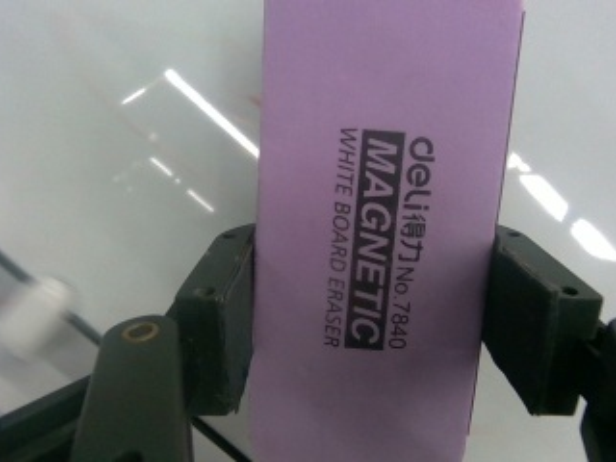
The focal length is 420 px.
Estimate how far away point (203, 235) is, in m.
0.114
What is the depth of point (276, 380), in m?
0.088
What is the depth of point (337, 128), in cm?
7.8
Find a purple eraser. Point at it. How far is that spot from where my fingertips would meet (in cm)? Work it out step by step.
Where the fingertips would meet: pixel (361, 254), depth ~ 11.2 cm
Purple eraser: pixel (389, 72), depth ~ 7.6 cm
Forward = object depth - fingertip depth = 7.6 - 11.2 = -3.6 cm
Right of the fingertips ~ 0.2 cm
Down from the fingertips ~ -3.5 cm
Total distance = sqrt(forward**2 + right**2 + down**2) = sqrt((-3.6)**2 + 0.2**2 + (-3.5)**2) = 5.0 cm
